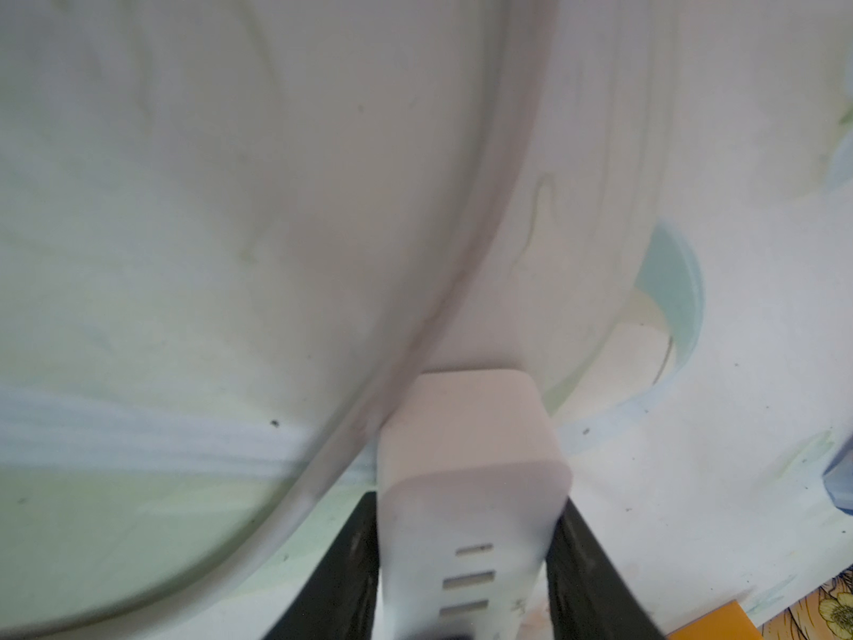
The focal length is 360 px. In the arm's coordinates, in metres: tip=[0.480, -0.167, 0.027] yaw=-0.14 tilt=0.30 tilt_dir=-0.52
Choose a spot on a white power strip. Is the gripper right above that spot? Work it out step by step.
White power strip: at (464, 438)
Where the gripper would land: (465, 512)
Offset right in the image ≈ -0.002 m
Offset up in the image ≈ 0.033 m
Image right, in the arm's axes = (cos(yaw), sin(yaw)) = (cos(-0.14), sin(-0.14)) = (0.990, -0.140)
Image up, in the arm's axes = (-sin(yaw), cos(yaw)) = (0.140, 0.990)
Move = offset right × image right + offset up × image up = -0.002 × (0.990, -0.140) + 0.033 × (0.140, 0.990) = (0.003, 0.033) m
New position = tip + move = (0.480, -0.167) + (0.003, 0.033) = (0.483, -0.134) m
Length of the move = √(0.003² + 0.033²) = 0.033 m
Lined up (within 0.02 m)? 0.033 ≥ 0.02, so no
